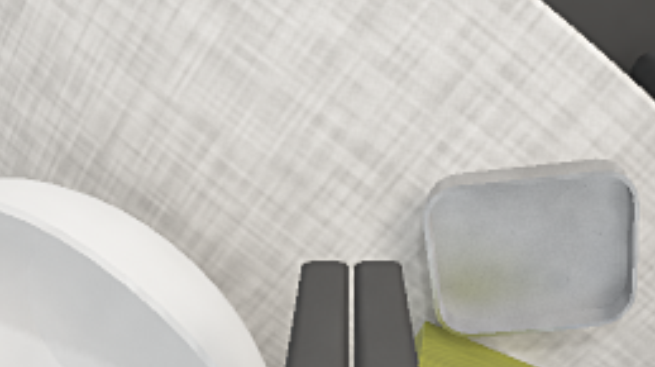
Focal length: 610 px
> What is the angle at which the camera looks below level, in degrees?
64
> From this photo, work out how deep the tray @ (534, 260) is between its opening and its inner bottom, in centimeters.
0.8
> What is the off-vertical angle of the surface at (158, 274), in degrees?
9
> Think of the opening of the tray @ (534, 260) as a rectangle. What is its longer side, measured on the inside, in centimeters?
6.3
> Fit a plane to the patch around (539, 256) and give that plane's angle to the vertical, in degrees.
90
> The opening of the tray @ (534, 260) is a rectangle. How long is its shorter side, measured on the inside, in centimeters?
5.2
